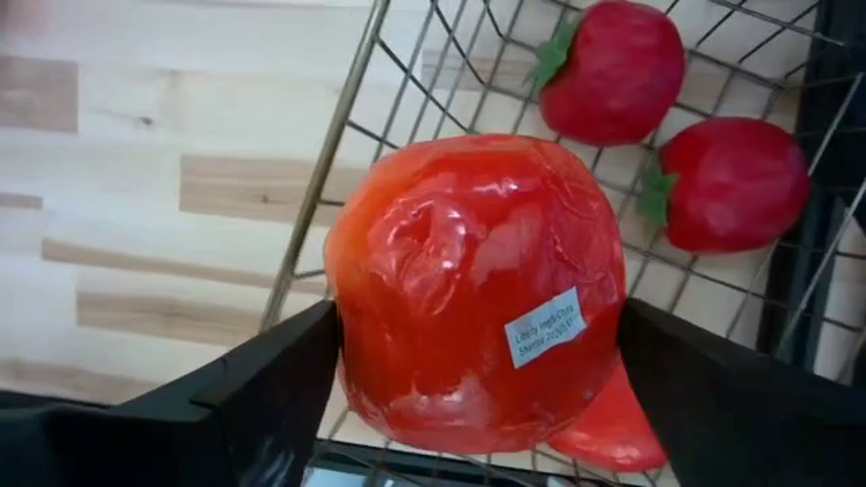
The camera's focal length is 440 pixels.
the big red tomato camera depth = 88 mm
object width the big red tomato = 66 mm
